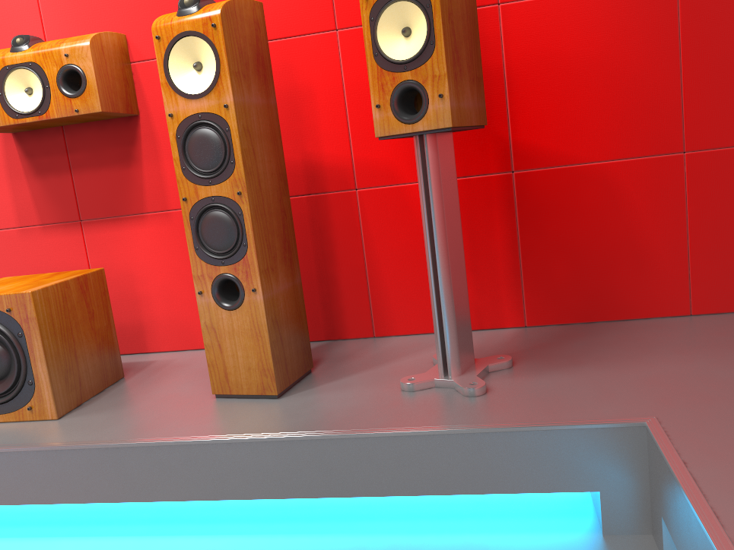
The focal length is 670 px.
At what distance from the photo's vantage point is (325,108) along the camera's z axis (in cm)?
216

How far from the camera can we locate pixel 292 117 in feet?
7.16

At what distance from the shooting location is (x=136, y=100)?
2258mm

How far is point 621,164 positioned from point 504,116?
38 centimetres

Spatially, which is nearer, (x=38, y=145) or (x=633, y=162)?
(x=633, y=162)

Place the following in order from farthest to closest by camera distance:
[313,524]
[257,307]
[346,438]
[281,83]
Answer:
1. [281,83]
2. [257,307]
3. [313,524]
4. [346,438]

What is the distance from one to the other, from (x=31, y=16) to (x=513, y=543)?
221cm

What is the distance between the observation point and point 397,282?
2.22 metres

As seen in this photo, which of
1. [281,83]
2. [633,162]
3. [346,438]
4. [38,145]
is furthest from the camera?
[38,145]

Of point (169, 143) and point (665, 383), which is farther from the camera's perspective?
point (169, 143)

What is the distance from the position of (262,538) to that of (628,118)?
1.55 m

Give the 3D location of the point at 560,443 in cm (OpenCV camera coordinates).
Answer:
(41, 35, 141)

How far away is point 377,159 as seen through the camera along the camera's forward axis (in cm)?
216

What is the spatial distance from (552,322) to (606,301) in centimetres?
18

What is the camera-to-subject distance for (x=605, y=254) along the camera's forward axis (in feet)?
6.86

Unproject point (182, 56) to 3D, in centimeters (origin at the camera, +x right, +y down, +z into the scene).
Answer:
(-46, -55, 169)

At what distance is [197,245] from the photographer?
1.77m

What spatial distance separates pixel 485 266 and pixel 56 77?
145 cm

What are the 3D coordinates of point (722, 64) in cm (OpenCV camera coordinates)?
(102, -60, 193)

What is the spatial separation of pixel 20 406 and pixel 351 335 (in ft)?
3.30

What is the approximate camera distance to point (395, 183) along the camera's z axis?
2.16 metres

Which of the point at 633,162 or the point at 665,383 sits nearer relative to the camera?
the point at 665,383

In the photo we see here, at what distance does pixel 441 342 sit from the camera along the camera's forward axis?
172 centimetres
